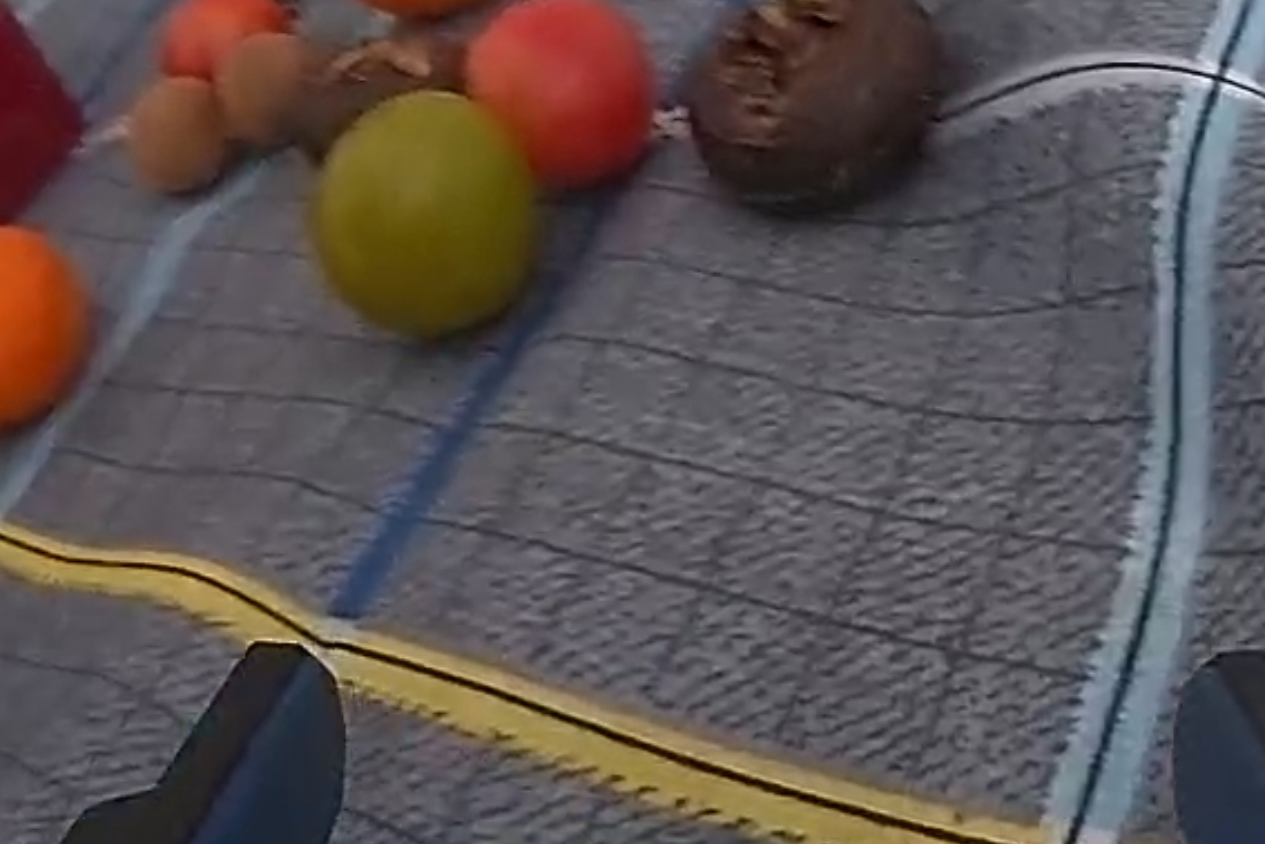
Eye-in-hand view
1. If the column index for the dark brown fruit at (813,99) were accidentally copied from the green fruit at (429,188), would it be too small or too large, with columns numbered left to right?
Too small.
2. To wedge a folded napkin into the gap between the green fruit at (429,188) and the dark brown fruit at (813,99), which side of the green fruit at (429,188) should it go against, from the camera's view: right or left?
Right.
